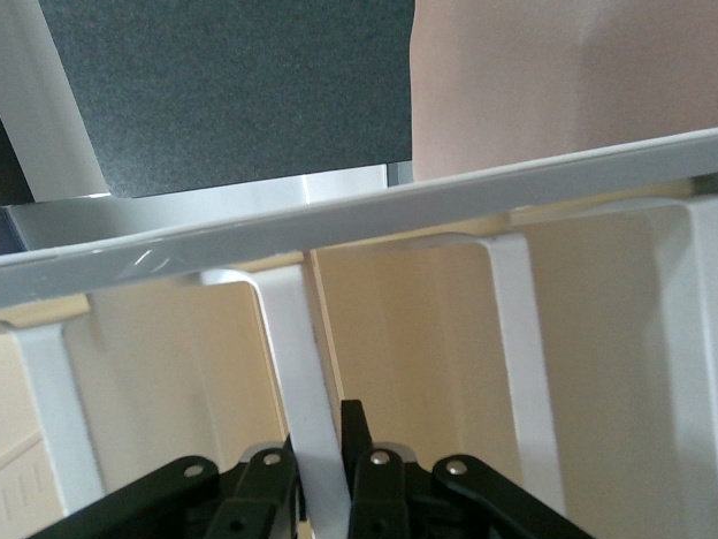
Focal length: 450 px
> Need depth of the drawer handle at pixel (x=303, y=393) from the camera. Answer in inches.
~4.8 inches
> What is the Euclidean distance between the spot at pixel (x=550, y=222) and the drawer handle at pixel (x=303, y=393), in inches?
~4.0 inches
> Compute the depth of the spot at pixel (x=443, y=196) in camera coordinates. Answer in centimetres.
~12.3 centimetres
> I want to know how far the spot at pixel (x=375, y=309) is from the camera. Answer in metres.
~0.192 metres
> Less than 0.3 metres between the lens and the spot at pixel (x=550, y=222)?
yes
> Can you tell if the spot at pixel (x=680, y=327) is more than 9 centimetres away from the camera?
yes
